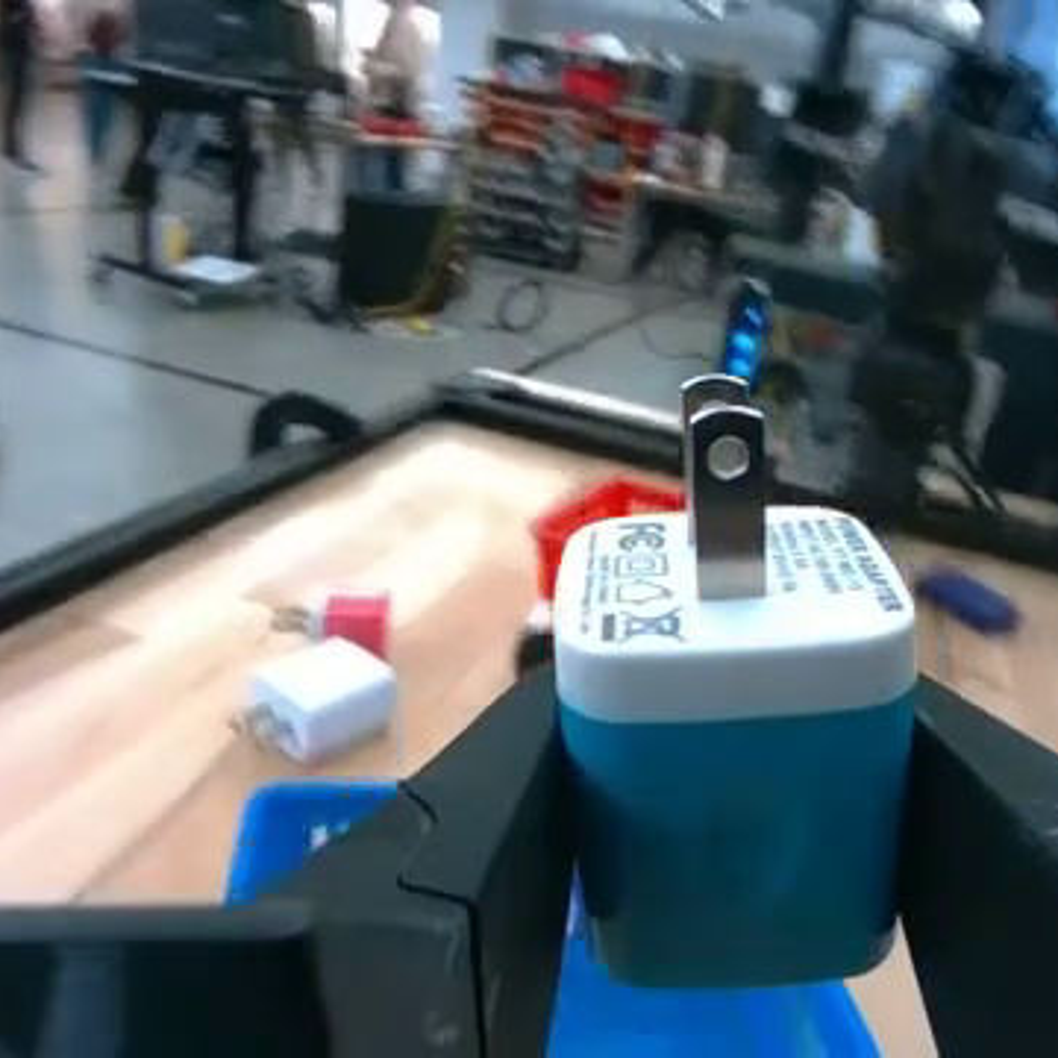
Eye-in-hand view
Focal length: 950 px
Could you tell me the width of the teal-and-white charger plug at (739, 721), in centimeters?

3.2cm.

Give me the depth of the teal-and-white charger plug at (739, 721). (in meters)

0.083m.

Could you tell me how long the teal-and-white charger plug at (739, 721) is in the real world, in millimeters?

61mm.

